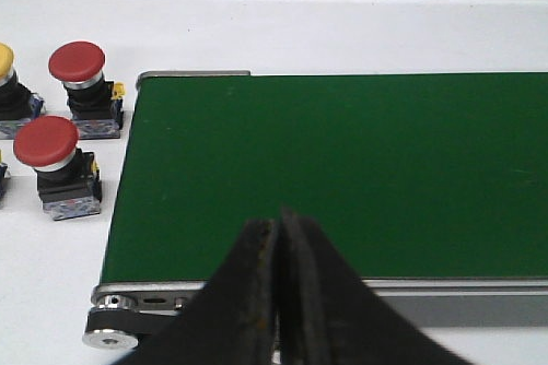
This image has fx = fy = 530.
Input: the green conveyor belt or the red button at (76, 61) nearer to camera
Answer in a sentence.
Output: The closer one is the green conveyor belt.
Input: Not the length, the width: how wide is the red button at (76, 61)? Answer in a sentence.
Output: My estimate is 3.6 cm.
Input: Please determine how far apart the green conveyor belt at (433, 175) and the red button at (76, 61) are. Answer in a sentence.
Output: I get 24.9 cm.
